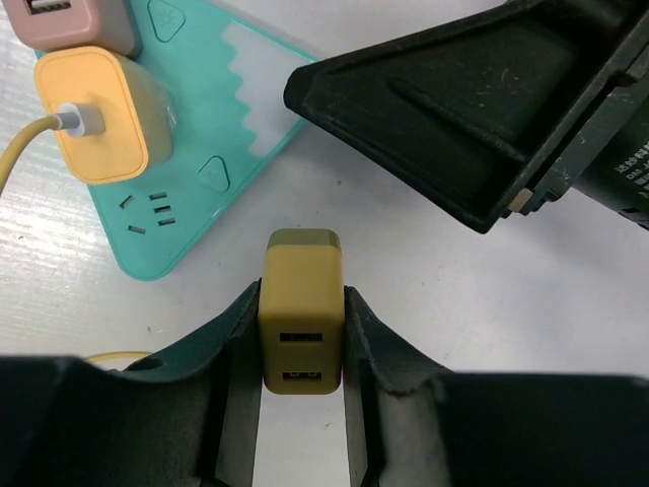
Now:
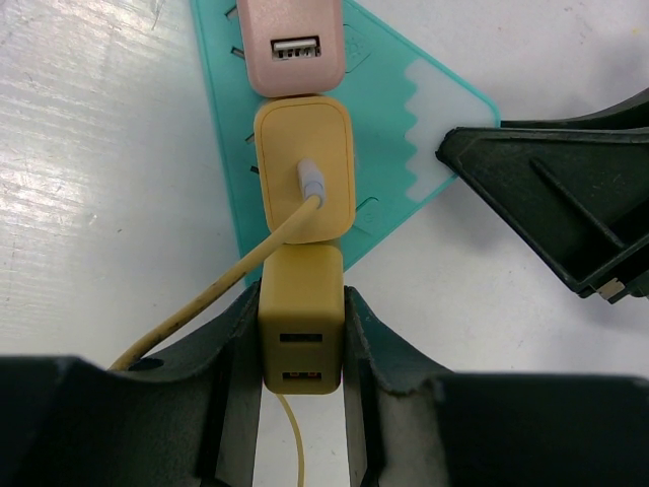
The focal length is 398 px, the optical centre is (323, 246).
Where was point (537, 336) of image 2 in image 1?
[468, 349]
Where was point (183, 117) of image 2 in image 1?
hidden
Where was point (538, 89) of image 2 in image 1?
hidden
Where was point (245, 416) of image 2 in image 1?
on the gripper
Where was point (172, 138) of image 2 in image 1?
hidden
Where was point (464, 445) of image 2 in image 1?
on the gripper
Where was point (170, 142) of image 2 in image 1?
hidden
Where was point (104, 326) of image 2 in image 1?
[16, 322]
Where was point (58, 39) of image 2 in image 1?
out of view
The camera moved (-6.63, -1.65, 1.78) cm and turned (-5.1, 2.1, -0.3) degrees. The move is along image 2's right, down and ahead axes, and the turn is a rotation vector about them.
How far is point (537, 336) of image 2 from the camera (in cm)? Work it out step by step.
In image 1: (468, 349)
Lens distortion: small
Corrected for the turn = (468, 349) rotated by (5.1, -2.1, 0.3) degrees = (449, 312)
Shift in x = 449 − 537 = -88 px
Pixels from centre = 449 − 323 = 126 px
Depth = (focal length × move right − pixels from centre × move ahead) / shift = (398 × (-6.63) − 126 × 1.78) / (-88) = (-2638.74 − 224.28) / (-88) = -2863.02 / (-88) = 32.5 cm
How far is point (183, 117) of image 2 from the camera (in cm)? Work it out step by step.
In image 1: hidden, so can't triangulate
Depth ≈ 16.7 cm
